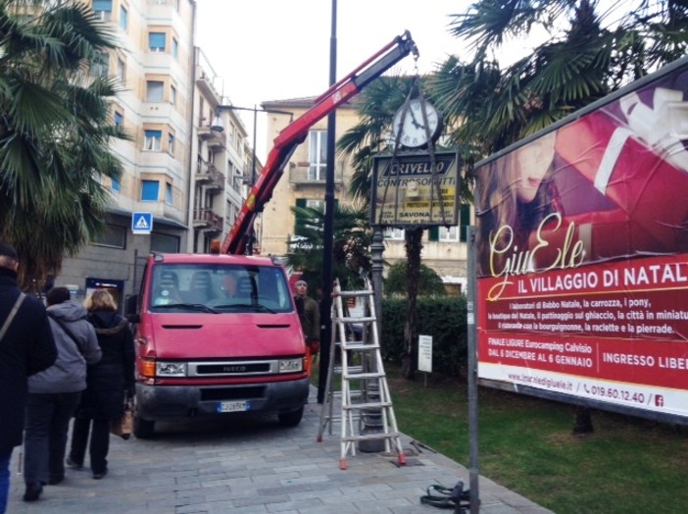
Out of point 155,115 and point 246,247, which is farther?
point 155,115

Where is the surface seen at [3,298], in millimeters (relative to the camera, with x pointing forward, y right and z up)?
(4410, -2240, -274)

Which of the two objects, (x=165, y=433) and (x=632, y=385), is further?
(x=165, y=433)

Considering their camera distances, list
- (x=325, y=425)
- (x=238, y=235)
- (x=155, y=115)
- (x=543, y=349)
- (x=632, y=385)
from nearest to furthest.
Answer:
(x=632, y=385) < (x=543, y=349) < (x=325, y=425) < (x=238, y=235) < (x=155, y=115)

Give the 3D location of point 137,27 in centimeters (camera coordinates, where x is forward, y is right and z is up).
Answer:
(3388, -1042, 1156)

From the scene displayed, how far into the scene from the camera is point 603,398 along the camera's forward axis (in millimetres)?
3564

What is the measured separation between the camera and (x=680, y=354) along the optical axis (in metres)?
3.06

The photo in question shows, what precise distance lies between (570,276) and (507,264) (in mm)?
678

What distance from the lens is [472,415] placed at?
4.79m

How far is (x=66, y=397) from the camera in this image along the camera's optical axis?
6066 millimetres

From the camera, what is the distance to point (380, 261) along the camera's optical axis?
320 inches

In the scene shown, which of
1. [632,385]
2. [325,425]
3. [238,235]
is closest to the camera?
[632,385]

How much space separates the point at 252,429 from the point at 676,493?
5.36 m

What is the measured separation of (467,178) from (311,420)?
18.4 ft

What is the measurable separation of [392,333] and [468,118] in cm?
785

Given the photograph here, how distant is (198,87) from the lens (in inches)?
1607

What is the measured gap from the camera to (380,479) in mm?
6469

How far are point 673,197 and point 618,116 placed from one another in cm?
59

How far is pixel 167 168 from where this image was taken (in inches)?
1362

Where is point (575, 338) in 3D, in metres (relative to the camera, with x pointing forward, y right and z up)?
(3.79, 1.31, -0.46)

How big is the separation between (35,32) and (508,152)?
9.37 metres

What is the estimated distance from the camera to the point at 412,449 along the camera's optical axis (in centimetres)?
763

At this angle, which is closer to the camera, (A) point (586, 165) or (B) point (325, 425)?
(A) point (586, 165)
